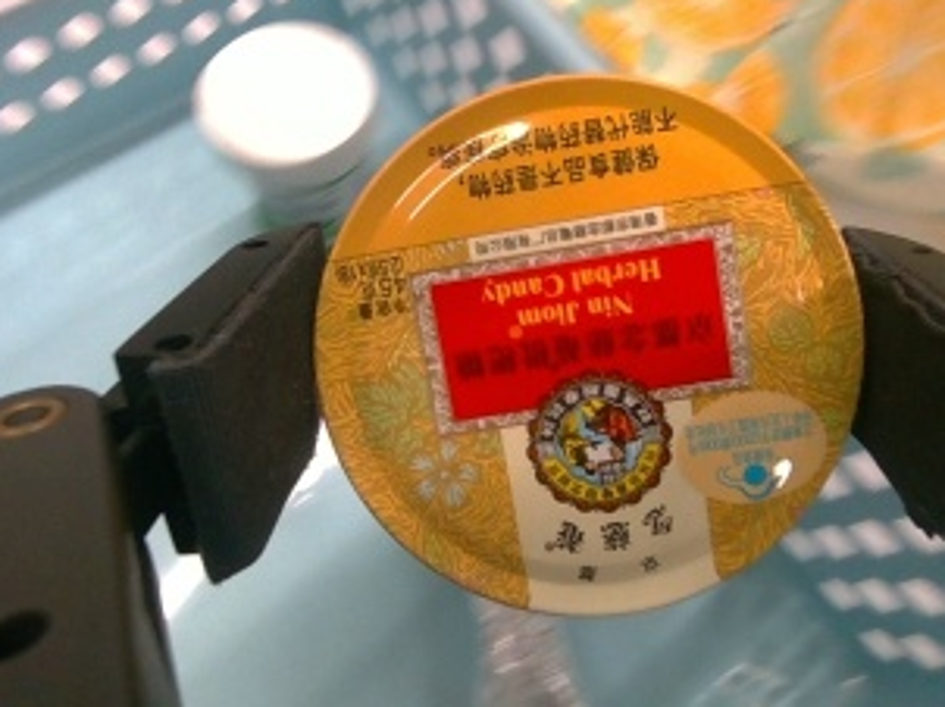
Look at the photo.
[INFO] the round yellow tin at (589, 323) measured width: 0.06 m
